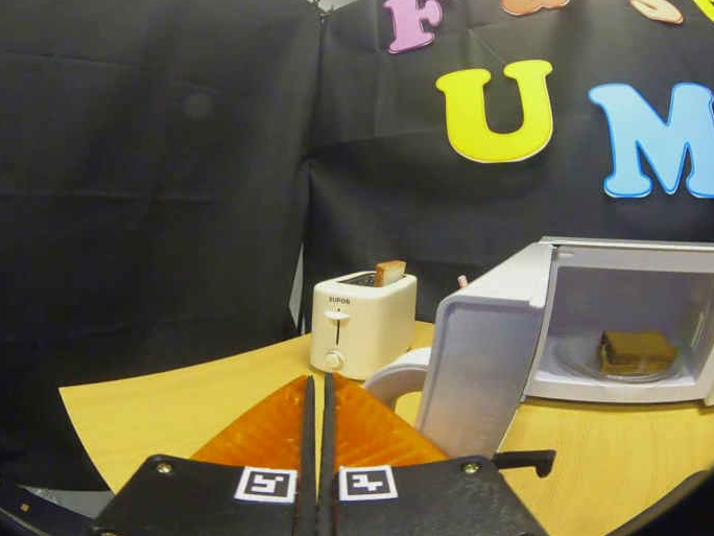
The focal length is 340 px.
Input: Distance of the spot at pixel <271, 324> from the lens, in metres? Just the number.
Output: 1.003
Input: Report the depth value at the spot at pixel <254, 282>. Give it in metres. Just the number.
Output: 0.940
Input: What's the distance from my viewpoint to the white toaster at <363, 322>, in metres? Just the number.
Output: 0.482
Input: Between the spot at pixel <271, 324> and the white toaster at <363, 322>, what's the distance, in metres? Just the number.
Output: 0.595
Input: What is the direct line distance between the spot at pixel <254, 282> and the spot at pixel <555, 442>, in metres? Just the number.
Output: 0.852
